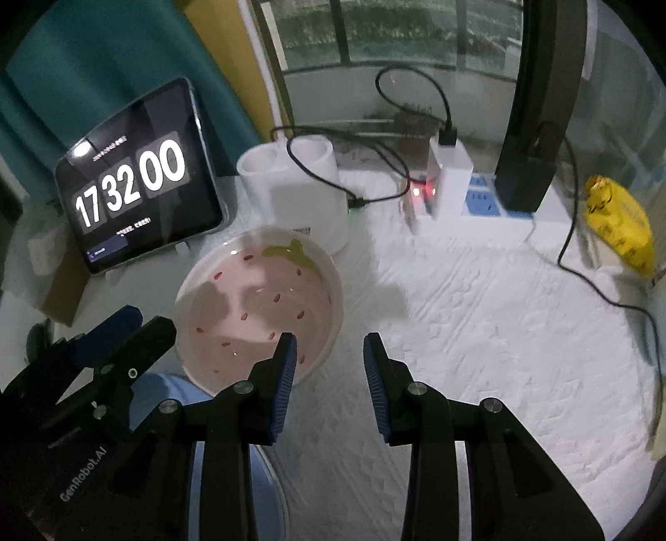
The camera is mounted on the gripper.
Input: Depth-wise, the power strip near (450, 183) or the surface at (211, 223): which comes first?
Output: power strip near (450, 183)
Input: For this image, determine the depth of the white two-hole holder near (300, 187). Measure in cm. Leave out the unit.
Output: 21.8
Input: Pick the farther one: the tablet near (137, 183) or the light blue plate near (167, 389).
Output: tablet
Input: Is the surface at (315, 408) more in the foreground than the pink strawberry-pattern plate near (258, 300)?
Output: Yes
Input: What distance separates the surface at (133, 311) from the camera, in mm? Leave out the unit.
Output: 130
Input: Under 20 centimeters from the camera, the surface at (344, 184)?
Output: No
